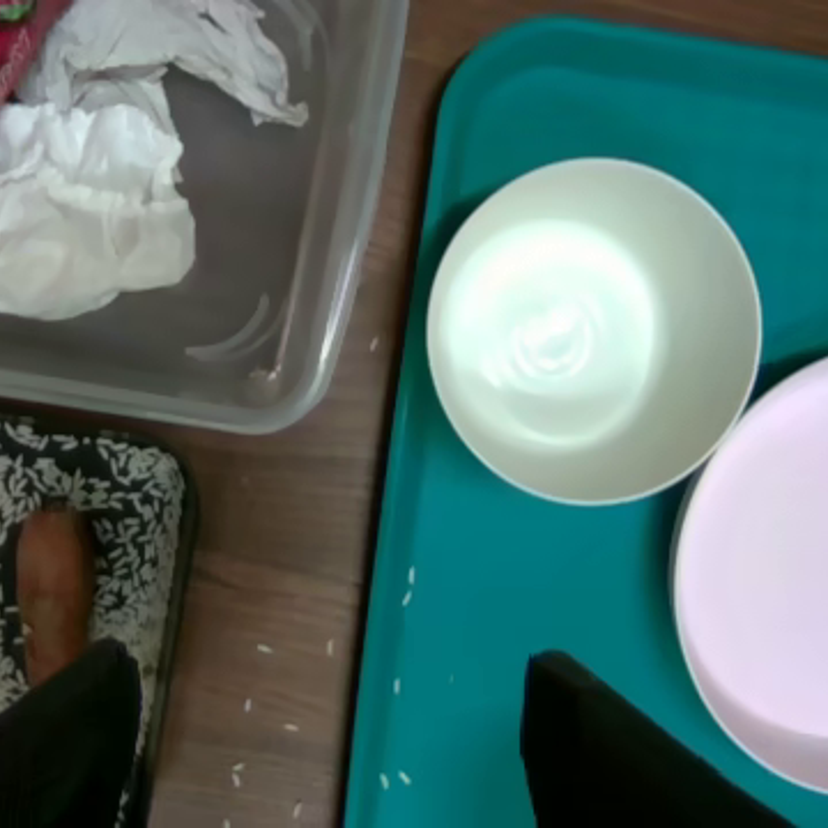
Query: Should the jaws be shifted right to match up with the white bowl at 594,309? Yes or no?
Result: Yes.
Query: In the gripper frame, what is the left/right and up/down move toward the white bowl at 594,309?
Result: 105 mm right, 22 mm down.
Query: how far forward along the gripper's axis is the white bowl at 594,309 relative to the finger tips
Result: Approx. 220 mm.
